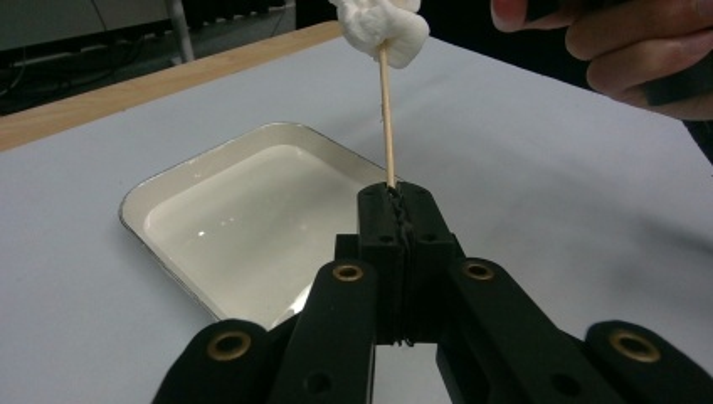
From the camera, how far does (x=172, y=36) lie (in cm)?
197.9

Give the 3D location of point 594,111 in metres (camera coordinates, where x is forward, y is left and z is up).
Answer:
(0.401, -0.264, 0.100)

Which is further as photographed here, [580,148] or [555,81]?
[555,81]

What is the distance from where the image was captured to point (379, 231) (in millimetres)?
85

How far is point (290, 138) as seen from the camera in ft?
0.999

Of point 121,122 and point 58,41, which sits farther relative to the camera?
point 58,41

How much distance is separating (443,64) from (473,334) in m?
0.453

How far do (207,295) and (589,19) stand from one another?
0.740 ft

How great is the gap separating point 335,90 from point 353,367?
1.206 ft

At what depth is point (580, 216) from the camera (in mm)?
276

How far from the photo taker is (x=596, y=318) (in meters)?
0.212

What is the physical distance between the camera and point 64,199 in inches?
9.74

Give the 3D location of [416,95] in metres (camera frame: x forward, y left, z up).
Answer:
(0.395, -0.065, 0.116)

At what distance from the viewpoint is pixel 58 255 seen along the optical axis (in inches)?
8.45

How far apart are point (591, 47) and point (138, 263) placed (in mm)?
257

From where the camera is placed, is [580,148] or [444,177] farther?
[580,148]

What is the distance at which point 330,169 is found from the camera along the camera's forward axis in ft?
0.949
